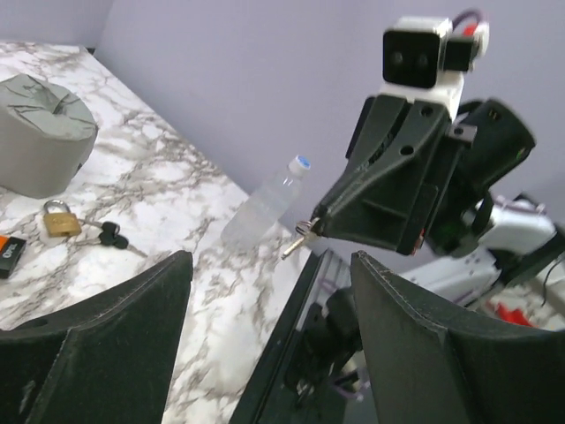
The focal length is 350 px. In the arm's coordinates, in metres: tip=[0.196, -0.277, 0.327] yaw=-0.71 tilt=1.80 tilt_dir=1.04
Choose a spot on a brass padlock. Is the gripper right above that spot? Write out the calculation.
Brass padlock: at (62, 224)
Going straight down, the gripper lands: below the image
Gap right in the image ≈ -0.134 m
Gap up in the image ≈ 0.248 m
Image right, in the arm's axes = (cos(yaw), sin(yaw)) = (cos(-0.71), sin(-0.71)) = (0.758, -0.652)
Image up, in the arm's axes = (-sin(yaw), cos(yaw)) = (0.652, 0.758)
Move = gap right × image right + gap up × image up = -0.134 × (0.758, -0.652) + 0.248 × (0.652, 0.758) = (0.060, 0.275) m
New position = tip + move = (0.196, -0.277) + (0.060, 0.275) = (0.256, -0.002) m
Length of the move = √(0.060² + 0.275²) = 0.281 m
Lined up (within 0.02 m)? 0.281 ≥ 0.02, so no
